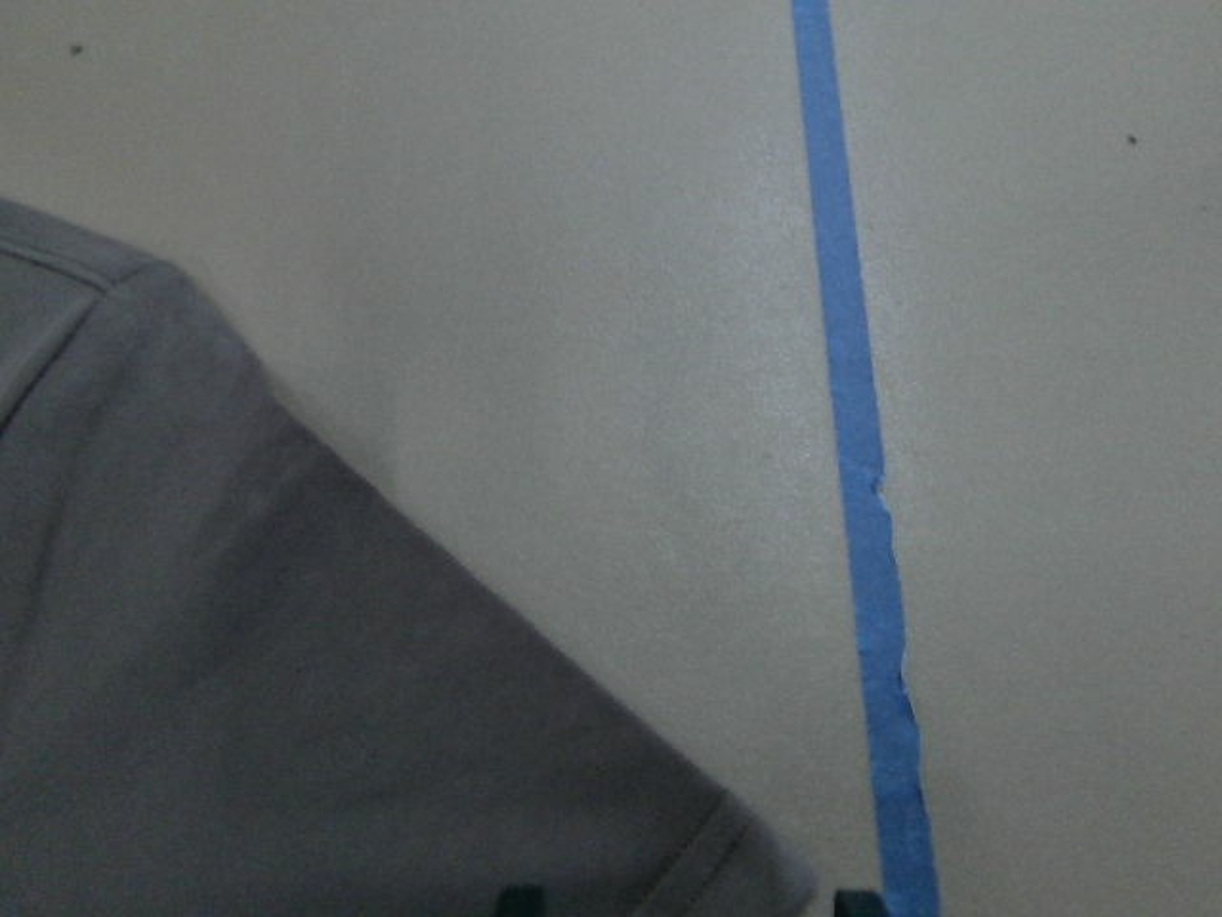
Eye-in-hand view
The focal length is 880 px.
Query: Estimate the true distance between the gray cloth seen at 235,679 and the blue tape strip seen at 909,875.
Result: About 6 inches, straight-line.
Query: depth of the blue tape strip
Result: 6 inches.
